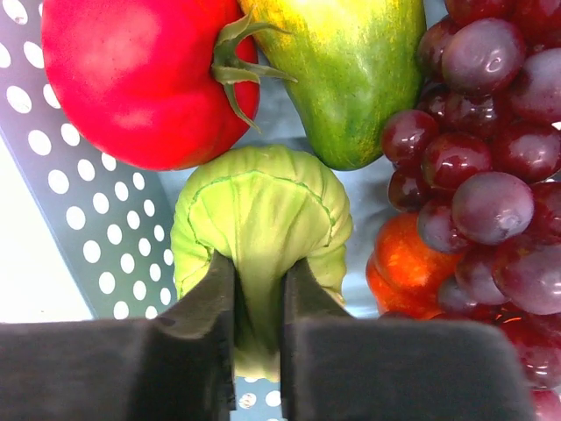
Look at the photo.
depth of the surface at x=230, y=171
[1] 516 mm
[2] 254 mm
[3] 125 mm
=> [3] 125 mm
Tell me how far into the scene the surface at x=78, y=110 sits, measured from the camera.
[1] 72 mm
[2] 106 mm
[3] 49 mm
[4] 155 mm
=> [2] 106 mm
Between the surface at x=365, y=244 and the surface at x=230, y=171, what's the distance?
[1] 104 mm
[2] 212 mm
=> [1] 104 mm
Need depth of the surface at x=168, y=68 from the camera.
[1] 60 mm
[2] 102 mm
=> [2] 102 mm
